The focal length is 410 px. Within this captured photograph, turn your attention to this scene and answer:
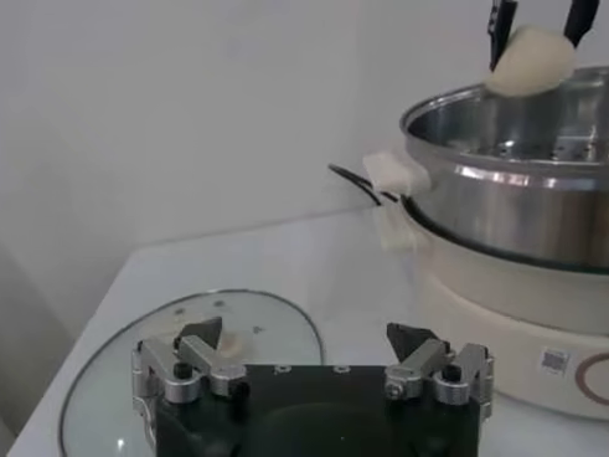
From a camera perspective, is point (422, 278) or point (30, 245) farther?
point (30, 245)

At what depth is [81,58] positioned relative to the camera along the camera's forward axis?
1.930 ft

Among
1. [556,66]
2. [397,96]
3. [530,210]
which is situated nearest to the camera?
[530,210]

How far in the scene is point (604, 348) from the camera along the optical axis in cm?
30.1

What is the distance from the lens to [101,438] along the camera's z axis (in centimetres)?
37.4

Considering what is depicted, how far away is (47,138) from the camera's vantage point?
631mm

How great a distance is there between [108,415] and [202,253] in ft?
1.034

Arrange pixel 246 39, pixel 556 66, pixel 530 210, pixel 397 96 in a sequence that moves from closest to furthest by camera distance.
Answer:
pixel 530 210, pixel 556 66, pixel 246 39, pixel 397 96

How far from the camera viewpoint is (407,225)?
382mm

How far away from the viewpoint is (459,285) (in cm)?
35.7

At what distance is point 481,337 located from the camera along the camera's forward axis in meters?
0.356

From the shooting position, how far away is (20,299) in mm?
751

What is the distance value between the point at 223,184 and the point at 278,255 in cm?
16.2

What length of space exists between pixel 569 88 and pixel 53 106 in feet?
2.285

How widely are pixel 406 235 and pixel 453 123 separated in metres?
0.163

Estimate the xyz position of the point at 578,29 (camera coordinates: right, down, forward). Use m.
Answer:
(0.250, -0.182, 0.384)

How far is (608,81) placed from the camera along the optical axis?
0.440 m

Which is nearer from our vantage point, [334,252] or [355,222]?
[334,252]

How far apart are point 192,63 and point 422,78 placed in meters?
0.355

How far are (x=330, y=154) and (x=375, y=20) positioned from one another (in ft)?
0.686

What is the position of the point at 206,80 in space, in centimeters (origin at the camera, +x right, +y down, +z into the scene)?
(-15.1, -22.7, 61.9)

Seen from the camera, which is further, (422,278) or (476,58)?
(476,58)

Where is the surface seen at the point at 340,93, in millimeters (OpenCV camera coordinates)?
(56, -212, 646)
